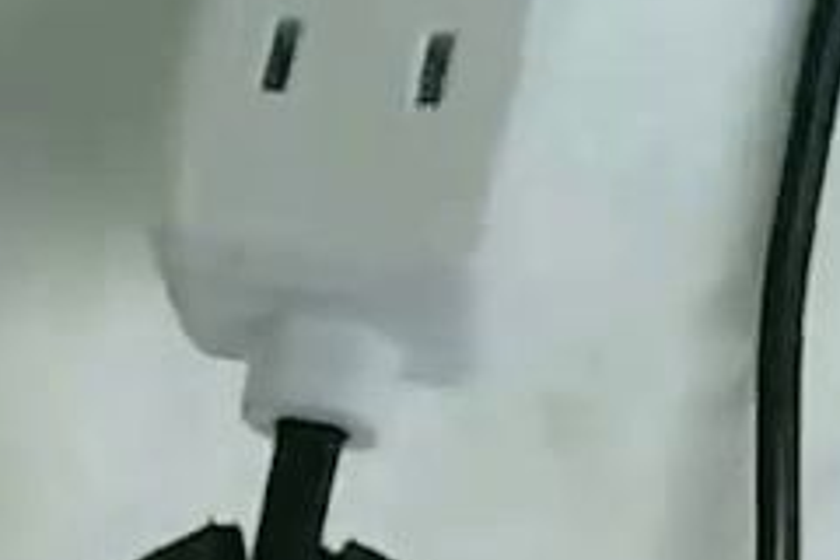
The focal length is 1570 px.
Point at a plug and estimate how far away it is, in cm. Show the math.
Pixel: (365, 8)
Edge pixels: (188, 67), (505, 123)
Size in pixels = sqrt((505 - 188)**2 + (123 - 67)**2) = 322 px
True size ~ 2.7 cm
Depth = focal length * true size / size in pixels = 1570 * 2.7 / 322 = 13.2 cm
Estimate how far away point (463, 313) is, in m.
0.130
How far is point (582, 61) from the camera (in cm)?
15.6
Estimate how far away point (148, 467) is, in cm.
15.7
